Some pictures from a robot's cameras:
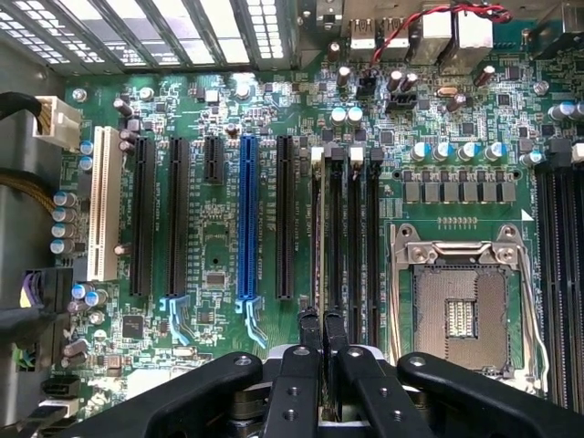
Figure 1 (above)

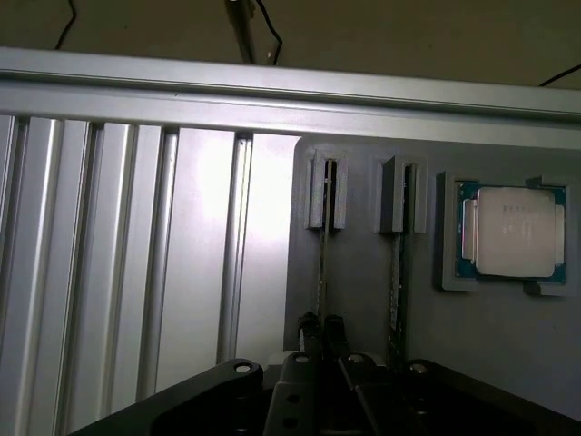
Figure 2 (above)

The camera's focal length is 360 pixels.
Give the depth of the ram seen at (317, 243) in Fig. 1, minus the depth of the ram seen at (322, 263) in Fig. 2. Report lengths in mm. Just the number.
31
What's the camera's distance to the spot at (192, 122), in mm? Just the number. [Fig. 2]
188
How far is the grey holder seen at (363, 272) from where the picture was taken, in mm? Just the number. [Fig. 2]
176
